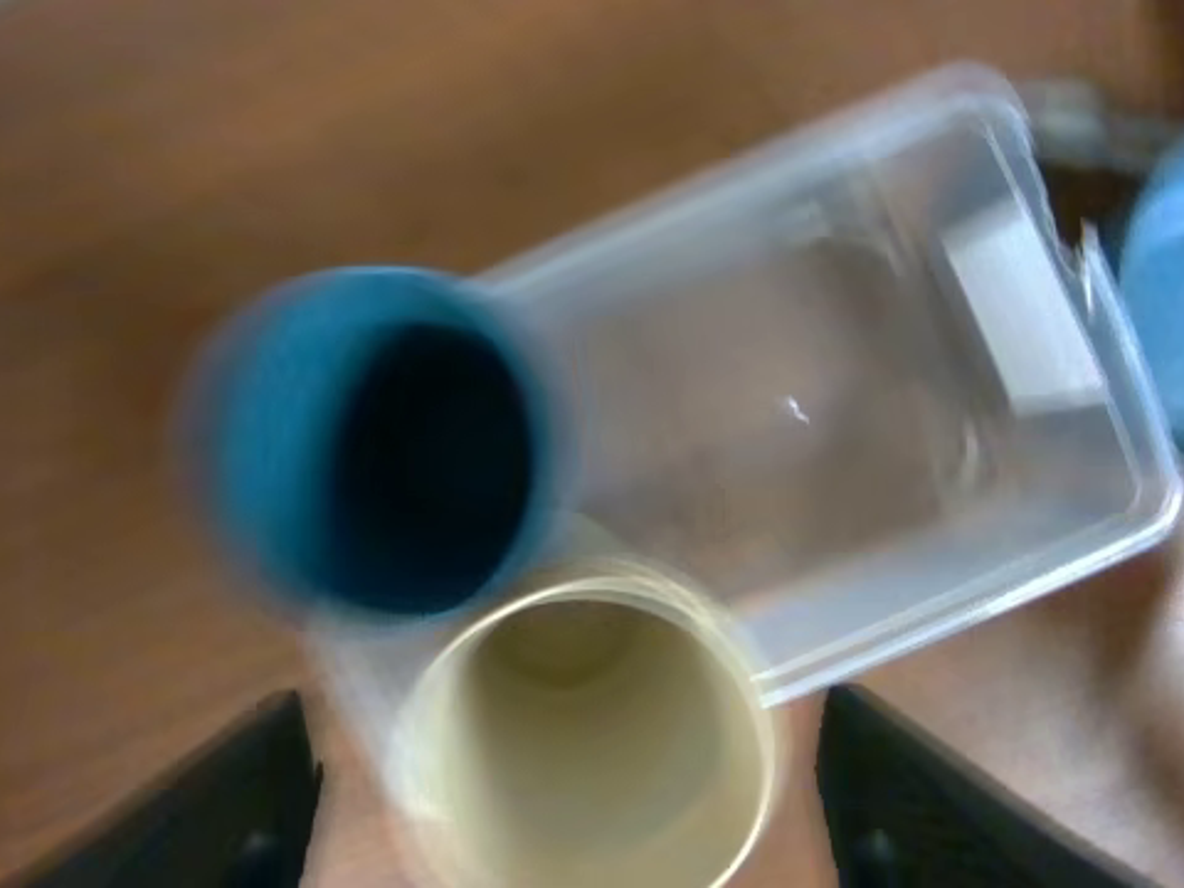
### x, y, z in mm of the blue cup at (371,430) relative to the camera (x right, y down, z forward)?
-70, -5, 276

